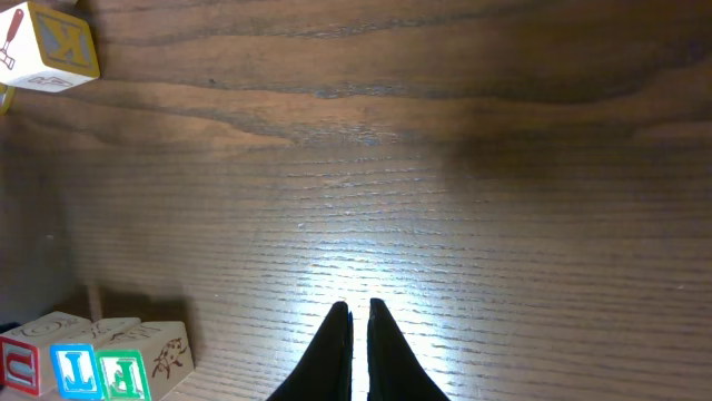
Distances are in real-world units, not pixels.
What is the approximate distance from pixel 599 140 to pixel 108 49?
23.4 centimetres

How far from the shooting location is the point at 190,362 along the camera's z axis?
197mm

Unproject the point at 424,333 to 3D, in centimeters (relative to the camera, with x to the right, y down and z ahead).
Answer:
(3.2, 6.1, 16.2)

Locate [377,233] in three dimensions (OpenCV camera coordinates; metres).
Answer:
(0.011, 0.015, 0.162)

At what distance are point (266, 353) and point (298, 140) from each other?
11.0cm

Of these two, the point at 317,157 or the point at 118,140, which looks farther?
the point at 118,140

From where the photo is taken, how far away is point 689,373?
137 mm

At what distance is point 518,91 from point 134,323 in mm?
225

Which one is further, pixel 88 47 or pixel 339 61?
pixel 88 47

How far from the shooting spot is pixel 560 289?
145 millimetres

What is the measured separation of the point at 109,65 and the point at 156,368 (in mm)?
157

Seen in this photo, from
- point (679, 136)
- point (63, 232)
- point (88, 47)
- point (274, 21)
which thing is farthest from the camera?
point (63, 232)

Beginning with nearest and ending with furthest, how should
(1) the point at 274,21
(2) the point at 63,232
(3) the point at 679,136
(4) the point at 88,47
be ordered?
(3) the point at 679,136
(1) the point at 274,21
(4) the point at 88,47
(2) the point at 63,232

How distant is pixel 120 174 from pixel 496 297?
20.0 centimetres

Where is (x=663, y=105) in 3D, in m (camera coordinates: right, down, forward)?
(0.111, -0.034, 0.128)

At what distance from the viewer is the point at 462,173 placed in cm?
14.9

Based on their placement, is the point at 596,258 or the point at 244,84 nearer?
the point at 596,258

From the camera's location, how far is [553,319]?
0.147 m

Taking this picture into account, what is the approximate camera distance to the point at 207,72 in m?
0.174

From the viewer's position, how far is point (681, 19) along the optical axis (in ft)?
0.405

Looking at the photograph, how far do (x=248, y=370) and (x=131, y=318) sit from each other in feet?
0.254

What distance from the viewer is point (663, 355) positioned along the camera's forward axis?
13.8cm

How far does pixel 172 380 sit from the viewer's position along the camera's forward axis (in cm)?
18.4
